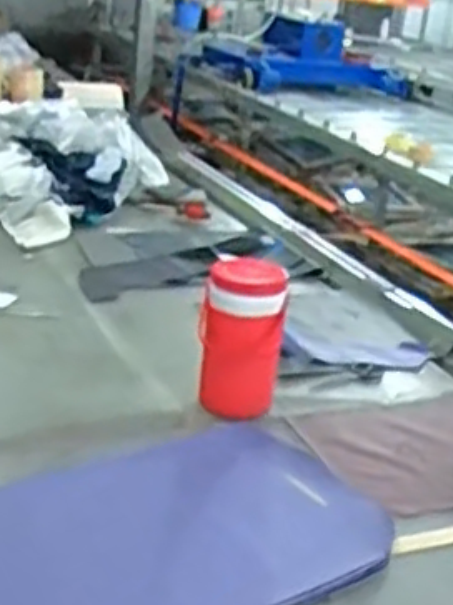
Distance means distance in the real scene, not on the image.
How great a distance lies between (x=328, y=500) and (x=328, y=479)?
0.210ft

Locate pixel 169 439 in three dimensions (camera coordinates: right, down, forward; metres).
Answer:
(-0.094, 0.224, 1.575)

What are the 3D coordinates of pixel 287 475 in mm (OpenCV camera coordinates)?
(93, 265, 1463)

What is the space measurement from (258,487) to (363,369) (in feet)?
1.930

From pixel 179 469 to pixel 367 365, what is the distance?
0.628 metres

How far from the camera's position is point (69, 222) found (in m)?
2.651

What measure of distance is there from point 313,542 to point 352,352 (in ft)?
2.516

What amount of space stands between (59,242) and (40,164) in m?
0.425

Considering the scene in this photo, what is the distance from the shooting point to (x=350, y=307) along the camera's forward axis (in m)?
2.242

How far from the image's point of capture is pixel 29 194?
2.794 metres

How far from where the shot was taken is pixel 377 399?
71.66 inches

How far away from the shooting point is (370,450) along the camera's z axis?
160.0 centimetres

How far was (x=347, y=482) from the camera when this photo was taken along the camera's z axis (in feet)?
4.899

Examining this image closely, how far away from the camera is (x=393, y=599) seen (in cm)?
122.8

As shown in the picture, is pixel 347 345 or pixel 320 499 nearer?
pixel 320 499

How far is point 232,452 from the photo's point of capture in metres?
1.524

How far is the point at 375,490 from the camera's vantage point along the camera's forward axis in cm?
149.0

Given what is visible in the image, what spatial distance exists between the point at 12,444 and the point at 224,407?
0.370m

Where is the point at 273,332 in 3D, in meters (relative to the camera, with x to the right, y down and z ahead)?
(0.081, 0.053, 1.652)
